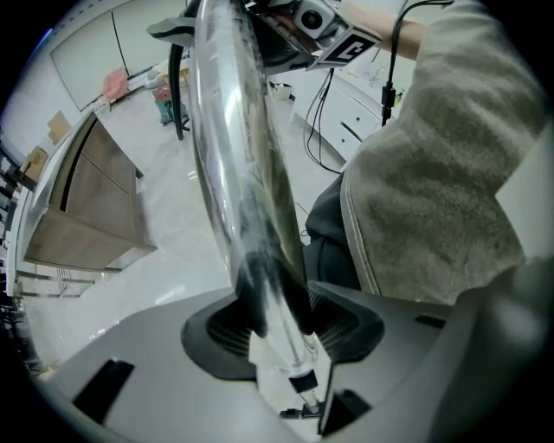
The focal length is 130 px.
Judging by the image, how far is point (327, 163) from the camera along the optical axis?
50.55 inches

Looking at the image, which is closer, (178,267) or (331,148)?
(178,267)

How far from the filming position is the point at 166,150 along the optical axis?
983 mm

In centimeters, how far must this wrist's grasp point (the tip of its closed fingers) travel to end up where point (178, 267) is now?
93.9

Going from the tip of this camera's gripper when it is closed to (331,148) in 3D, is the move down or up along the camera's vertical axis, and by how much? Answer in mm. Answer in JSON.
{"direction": "up", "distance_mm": 933}

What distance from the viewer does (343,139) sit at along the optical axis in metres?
1.030

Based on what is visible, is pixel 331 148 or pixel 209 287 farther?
pixel 331 148

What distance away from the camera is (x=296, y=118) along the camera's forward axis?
1.454 metres

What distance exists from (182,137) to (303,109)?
133.3 centimetres

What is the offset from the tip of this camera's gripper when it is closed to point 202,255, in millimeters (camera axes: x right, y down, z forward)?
(-510, 175, 667)

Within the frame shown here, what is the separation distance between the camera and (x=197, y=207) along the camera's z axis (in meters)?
0.874

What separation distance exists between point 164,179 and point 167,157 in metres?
0.276

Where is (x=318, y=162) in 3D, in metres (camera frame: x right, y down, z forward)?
(0.409, -0.611, 1.263)

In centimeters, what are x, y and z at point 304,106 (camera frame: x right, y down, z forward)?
(26.8, -124.0, 114.2)

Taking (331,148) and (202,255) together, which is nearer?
(202,255)

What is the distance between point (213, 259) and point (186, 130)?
1.389 metres

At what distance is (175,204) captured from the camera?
2.768 ft

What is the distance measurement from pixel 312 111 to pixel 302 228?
1.220 meters

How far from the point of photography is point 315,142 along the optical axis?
1374mm

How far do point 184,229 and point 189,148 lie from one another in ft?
2.741

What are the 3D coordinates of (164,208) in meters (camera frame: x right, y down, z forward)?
(-0.878, -0.100, 0.817)

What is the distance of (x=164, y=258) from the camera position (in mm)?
709

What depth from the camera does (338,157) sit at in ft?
4.495

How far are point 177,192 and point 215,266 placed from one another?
0.665m
